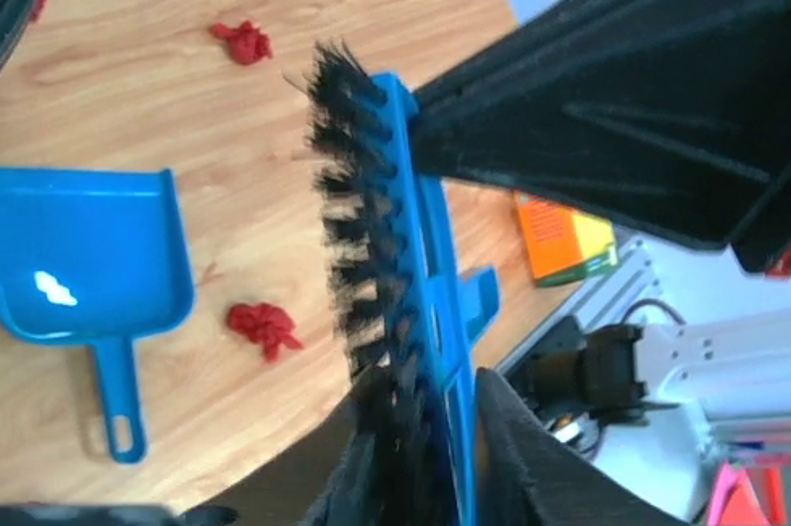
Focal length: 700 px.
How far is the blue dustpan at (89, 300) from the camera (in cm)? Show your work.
Physical span ~ 18.2 cm
Endpoints: (64, 169), (121, 462)
Span in pixels = sqrt((121 - 64)**2 + (462 - 169)**2) = 298 px
Distance = focal length * physical span / span in pixels = 700 * 18.2 / 298 = 42.8 cm
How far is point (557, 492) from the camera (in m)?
0.08
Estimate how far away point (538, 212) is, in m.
0.72
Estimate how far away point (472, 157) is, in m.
0.15
